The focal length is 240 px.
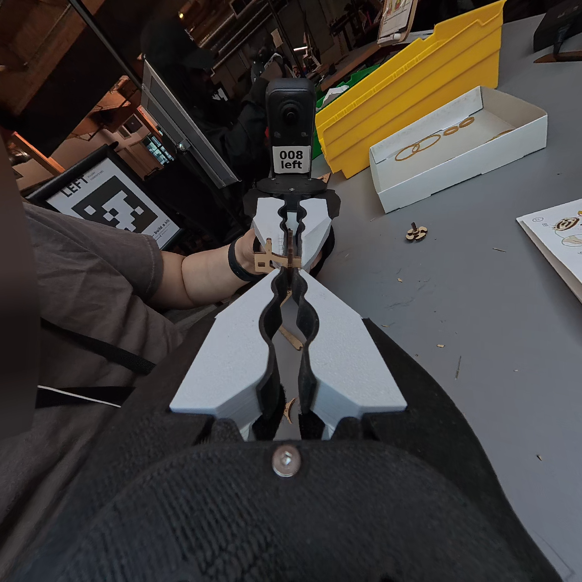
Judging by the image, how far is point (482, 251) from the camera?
8.68 inches

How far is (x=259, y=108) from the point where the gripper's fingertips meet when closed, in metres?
0.996

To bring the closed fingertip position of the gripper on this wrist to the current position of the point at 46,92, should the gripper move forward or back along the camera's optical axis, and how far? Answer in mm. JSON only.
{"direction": "forward", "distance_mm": 3855}

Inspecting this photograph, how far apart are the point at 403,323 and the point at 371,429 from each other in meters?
0.177

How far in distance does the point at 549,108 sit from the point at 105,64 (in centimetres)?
588.5

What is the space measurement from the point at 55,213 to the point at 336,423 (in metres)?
0.442

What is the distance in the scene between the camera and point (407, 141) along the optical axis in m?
0.426

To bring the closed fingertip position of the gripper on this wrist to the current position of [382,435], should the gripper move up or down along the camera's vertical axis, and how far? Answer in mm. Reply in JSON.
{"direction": "down", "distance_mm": 48}

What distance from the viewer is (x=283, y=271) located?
0.422ft

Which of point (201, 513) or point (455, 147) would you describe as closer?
point (201, 513)

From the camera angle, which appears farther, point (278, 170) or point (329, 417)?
point (278, 170)

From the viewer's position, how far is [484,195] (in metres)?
0.262

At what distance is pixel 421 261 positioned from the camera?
0.825 feet

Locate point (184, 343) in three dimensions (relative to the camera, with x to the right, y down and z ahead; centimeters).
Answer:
(-3.6, 1.8, 8.4)

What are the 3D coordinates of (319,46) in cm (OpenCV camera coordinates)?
(53.7, -453.7, 452.6)

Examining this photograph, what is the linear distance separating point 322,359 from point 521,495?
0.452ft

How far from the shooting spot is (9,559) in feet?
0.545

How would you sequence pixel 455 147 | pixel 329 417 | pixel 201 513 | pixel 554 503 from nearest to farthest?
1. pixel 201 513
2. pixel 329 417
3. pixel 554 503
4. pixel 455 147

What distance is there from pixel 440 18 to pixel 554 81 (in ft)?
13.275

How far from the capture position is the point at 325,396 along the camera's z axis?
6.8 cm

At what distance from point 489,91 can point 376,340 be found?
467 millimetres

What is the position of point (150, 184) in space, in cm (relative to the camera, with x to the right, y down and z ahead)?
(-65.5, -49.6, 114.0)

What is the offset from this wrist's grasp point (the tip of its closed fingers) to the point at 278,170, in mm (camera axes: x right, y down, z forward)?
(-12, -119, 115)

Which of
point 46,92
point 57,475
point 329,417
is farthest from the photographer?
point 46,92

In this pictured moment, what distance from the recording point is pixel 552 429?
0.425 ft

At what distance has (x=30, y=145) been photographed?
4.368 m

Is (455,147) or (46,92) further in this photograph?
(46,92)
